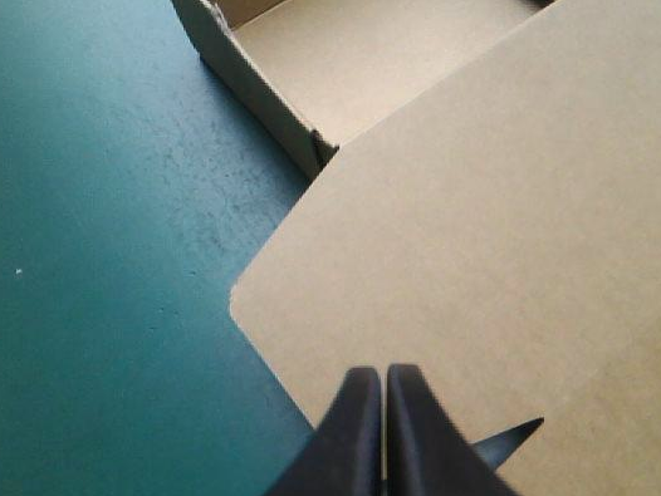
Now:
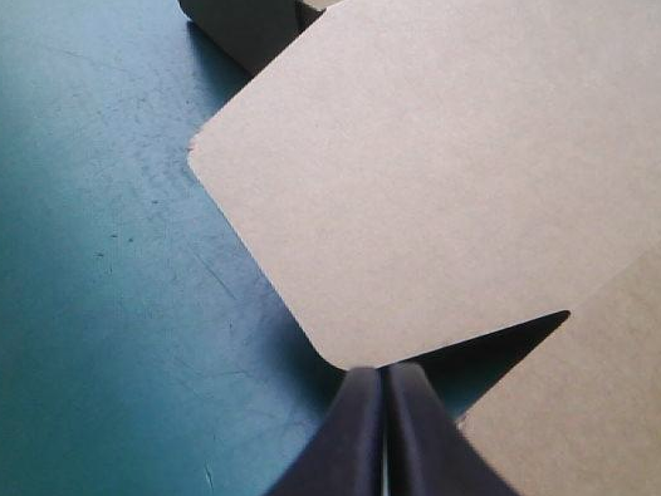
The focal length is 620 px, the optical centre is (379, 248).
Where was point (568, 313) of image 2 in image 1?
[542, 419]
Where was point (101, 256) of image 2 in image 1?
[154, 332]
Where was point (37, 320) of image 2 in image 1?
[110, 396]
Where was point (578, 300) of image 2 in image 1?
[551, 408]
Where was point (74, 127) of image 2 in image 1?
[110, 190]
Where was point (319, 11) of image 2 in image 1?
[334, 148]
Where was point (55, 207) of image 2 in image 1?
[108, 281]
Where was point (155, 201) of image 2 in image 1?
[192, 272]
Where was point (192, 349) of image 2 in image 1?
[240, 422]
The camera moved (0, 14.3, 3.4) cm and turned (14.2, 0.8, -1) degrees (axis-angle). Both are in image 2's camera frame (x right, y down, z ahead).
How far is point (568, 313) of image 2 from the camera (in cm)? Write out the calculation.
Same point in image 1: (542, 419)
Lens distortion: small
Corrected for the turn = (542, 419) rotated by (-14.2, -0.8, 1) degrees = (545, 603)
Disparity in y = 603 - 313 = 290 px
Pixels from centre = 603 - 248 = 355 px
Depth = (focal length × move down - pixels from centre × move ahead) / disparity = (620 × 14.3 - 355 × 3.4) / 290 = (8866 - 1207) / 290 = 7659 / 290 = 26.4 cm
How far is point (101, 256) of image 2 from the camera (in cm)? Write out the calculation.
Same point in image 1: (154, 332)
Lens distortion: small
Corrected for the turn = (154, 332) rotated by (-14.2, -0.8, 1) degrees = (126, 494)
Disparity in y = 494 - 256 = 238 px
Pixels from centre = 494 - 248 = 246 px
Depth = (focal length × move down - pixels from centre × move ahead) / disparity = (620 × 14.3 - 246 × 3.4) / 238 = (8866 - 836.4) / 238 = 8029.6 / 238 = 33.7 cm
